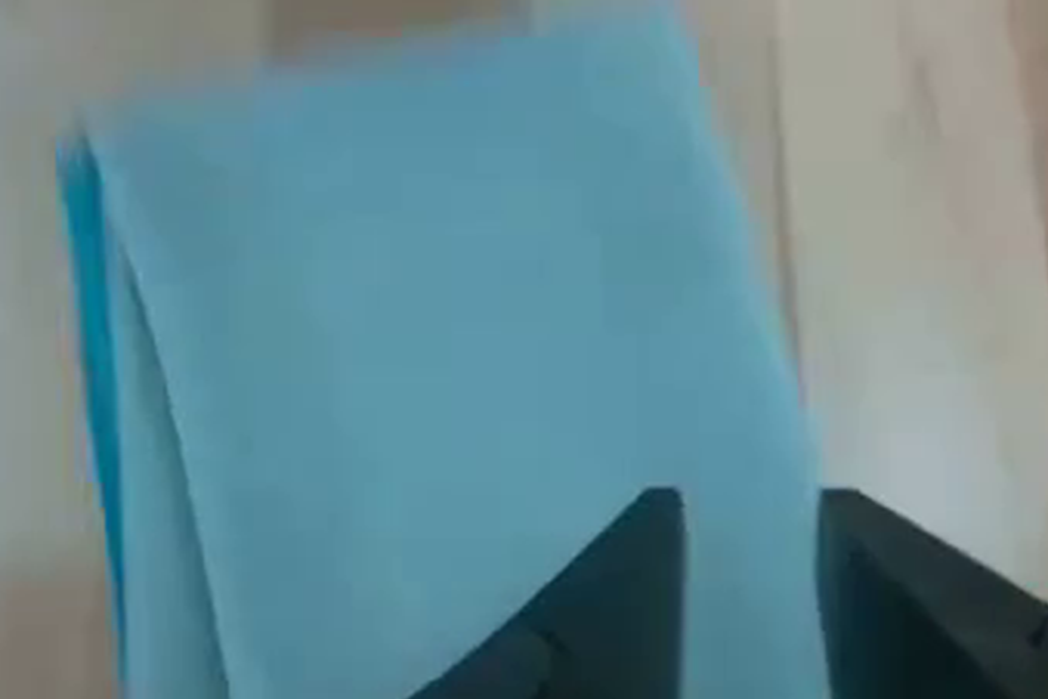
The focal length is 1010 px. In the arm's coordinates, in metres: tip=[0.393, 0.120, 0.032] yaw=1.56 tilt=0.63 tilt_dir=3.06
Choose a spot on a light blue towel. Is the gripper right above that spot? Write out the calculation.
Light blue towel: pixel (425, 313)
Where the gripper would land: (706, 553)
Gap right in the image ≈ -0.044 m
Gap up in the image ≈ 0.038 m
Image right, in the arm's axes = (cos(yaw), sin(yaw)) = (cos(1.56), sin(1.56)) = (0.011, 1.000)
Image up, in the arm's axes = (-sin(yaw), cos(yaw)) = (-1.000, 0.011)
Move = gap right * image right + gap up * image up = -0.044 * (0.011, 1.000) + 0.038 * (-1.000, 0.011) = (-0.038, -0.044) m
Target = tip + move = (0.393, 0.120) + (-0.038, -0.044) = (0.355, 0.076) m
Distance to move = sqrt((-0.038)^2 + (-0.044)^2) = 0.058 m
Lined up (within 0.02 m)? 0.058 >= 0.02, so no
